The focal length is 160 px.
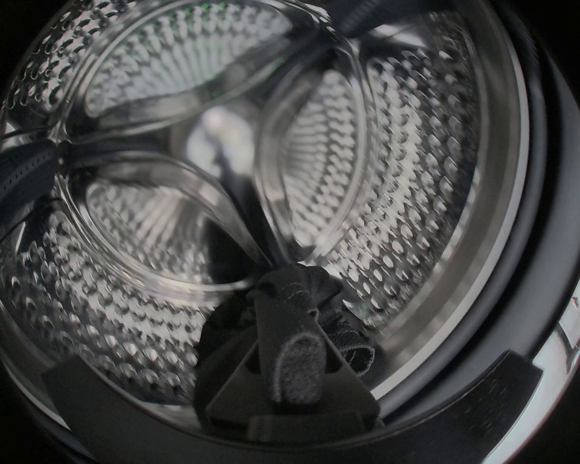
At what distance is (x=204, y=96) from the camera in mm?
116

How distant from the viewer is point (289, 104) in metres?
0.162

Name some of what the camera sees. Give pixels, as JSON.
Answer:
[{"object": "dark garment", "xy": [314, 283]}, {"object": "drum", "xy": [392, 182]}]

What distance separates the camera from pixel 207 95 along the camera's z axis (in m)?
0.117

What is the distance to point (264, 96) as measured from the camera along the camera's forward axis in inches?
5.59

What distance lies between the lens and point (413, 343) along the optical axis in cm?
21.0
